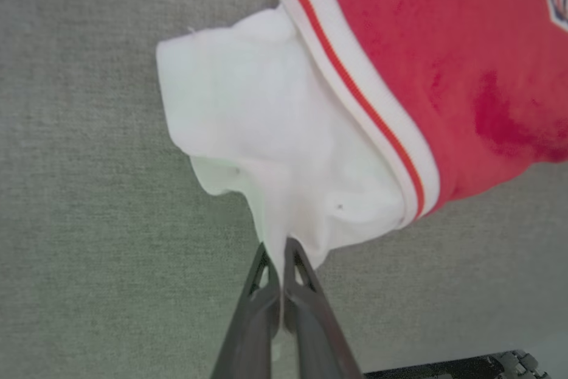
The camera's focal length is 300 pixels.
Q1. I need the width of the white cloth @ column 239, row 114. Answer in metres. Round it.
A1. Around 0.06 m across.

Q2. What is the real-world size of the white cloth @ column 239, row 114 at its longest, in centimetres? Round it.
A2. About 9 cm.

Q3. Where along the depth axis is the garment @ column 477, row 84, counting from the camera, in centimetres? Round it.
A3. Somewhere near 11 cm.

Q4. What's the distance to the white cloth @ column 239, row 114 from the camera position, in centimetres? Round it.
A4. Roughly 10 cm.

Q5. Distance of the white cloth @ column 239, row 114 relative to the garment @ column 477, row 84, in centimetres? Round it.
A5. Roughly 9 cm.

